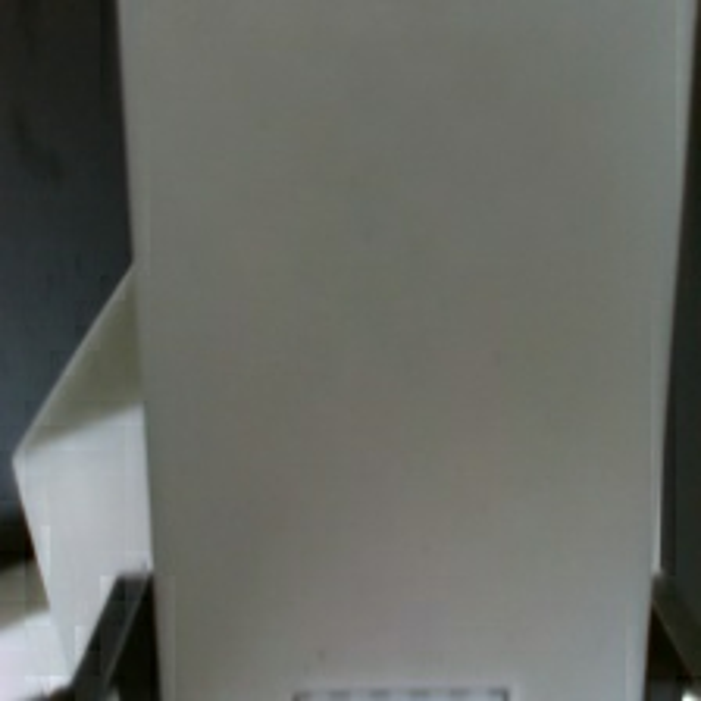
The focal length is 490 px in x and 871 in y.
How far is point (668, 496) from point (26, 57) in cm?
32.7

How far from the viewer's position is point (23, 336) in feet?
0.707

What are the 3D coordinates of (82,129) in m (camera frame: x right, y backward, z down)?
(-0.111, -0.203, -0.049)

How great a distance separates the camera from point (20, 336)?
0.215m

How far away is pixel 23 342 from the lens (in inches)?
8.49

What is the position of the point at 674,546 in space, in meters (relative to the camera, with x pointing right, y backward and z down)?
(0.177, -0.275, 0.063)

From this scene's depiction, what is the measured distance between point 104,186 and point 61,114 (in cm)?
2.2

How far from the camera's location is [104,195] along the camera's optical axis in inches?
8.19

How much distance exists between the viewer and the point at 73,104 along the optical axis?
0.201 meters

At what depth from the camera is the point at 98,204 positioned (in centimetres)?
20.9

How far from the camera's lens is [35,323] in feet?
0.705

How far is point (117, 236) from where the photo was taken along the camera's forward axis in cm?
21.2

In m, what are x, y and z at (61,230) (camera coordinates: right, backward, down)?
(-0.124, -0.209, -0.027)

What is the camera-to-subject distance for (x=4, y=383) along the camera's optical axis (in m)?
0.218
